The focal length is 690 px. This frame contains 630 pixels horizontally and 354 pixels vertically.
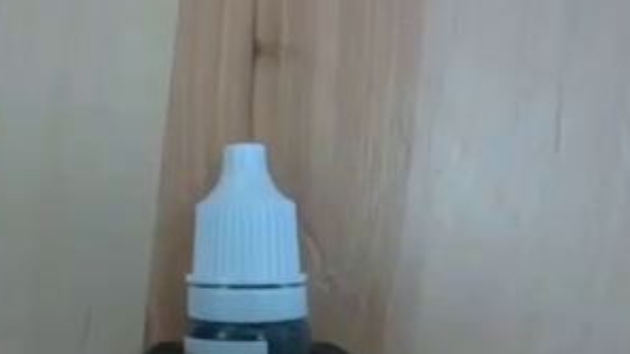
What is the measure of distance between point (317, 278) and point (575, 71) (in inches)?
2.05

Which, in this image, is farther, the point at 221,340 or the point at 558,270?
the point at 558,270

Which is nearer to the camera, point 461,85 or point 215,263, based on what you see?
point 215,263

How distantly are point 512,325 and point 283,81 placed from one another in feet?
0.174

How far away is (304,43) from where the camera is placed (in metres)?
0.114

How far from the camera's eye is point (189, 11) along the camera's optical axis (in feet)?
0.366

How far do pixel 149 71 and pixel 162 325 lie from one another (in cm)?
4.1

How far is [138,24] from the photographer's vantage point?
11.0 centimetres

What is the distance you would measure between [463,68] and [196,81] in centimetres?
4.2

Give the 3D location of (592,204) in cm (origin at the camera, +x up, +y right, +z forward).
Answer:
(-0.5, 4.3, 11.9)

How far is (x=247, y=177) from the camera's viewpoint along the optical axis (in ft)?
0.331

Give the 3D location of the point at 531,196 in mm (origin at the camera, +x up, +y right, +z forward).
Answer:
(-3, 33, 117)

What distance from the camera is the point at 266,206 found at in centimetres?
9.9

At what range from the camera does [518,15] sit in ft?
0.392

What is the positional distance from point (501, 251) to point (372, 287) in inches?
0.83

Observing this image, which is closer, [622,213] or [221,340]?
[221,340]

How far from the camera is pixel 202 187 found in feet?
0.359

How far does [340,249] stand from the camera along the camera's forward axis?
112mm

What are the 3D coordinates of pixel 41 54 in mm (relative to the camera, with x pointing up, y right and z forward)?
(20, -44, 107)

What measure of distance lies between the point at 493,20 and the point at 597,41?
17 millimetres

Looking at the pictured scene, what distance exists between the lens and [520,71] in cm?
11.9
